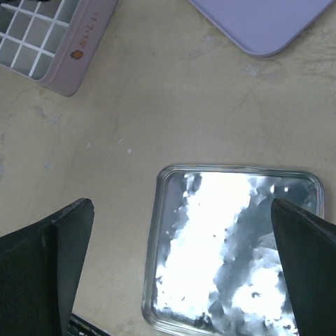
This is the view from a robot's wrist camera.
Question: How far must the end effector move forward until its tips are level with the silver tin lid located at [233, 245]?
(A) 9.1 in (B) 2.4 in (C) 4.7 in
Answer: B

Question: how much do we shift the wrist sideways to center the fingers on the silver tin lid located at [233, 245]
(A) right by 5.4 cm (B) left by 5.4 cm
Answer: A

